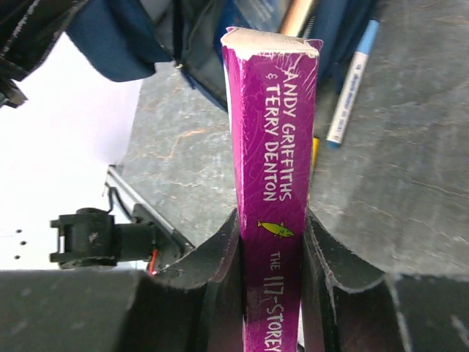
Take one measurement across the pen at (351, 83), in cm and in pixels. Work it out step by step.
True span ≈ 12.3 cm
Endpoints: (331, 147), (372, 20)
Span in the image = √((372 − 331)² + (147 − 20)²) = 133 px
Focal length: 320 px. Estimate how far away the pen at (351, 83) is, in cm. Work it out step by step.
Depth = focal length × true span / span in the image = 320 × 12.3 / 133 = 29.6 cm
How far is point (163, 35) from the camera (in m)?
0.263
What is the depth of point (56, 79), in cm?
64.0
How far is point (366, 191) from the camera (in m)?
0.284
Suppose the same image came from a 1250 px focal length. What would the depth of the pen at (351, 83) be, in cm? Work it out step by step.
Depth = focal length × true span / span in the image = 1250 × 12.3 / 133 = 115.6 cm
